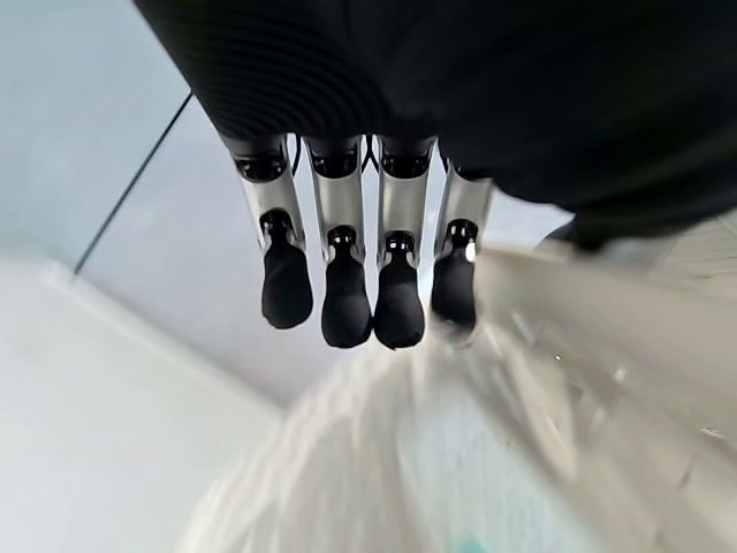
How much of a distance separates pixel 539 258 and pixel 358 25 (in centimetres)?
13.4

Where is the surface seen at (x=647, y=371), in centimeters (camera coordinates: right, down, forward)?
(11.2, 3.1, 14.9)

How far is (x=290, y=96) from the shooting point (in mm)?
68

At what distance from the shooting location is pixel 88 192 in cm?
49.5

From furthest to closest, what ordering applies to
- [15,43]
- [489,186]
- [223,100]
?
[15,43], [489,186], [223,100]

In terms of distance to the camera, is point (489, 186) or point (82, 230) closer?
point (489, 186)

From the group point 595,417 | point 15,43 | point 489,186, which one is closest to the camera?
point 489,186

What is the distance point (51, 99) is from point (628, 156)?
68.8 centimetres

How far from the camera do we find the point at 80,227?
0.495m

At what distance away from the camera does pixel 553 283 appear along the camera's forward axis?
0.160 meters

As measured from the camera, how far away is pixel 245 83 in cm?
6.5

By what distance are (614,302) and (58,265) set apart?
0.639m

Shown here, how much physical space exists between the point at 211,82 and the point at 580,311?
0.526 feet

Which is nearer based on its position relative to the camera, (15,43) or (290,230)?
(290,230)

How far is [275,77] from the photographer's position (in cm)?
6.3

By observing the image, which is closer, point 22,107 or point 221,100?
point 221,100

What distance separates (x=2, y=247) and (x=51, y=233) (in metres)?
0.067

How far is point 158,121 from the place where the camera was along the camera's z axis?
50.0 centimetres

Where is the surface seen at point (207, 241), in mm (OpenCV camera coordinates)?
(-239, -79, 513)

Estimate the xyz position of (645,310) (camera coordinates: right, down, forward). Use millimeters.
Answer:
(110, 6, 148)

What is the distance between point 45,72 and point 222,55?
65.9cm

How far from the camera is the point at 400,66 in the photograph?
0.051 metres

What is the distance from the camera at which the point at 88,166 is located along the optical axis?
49.4cm
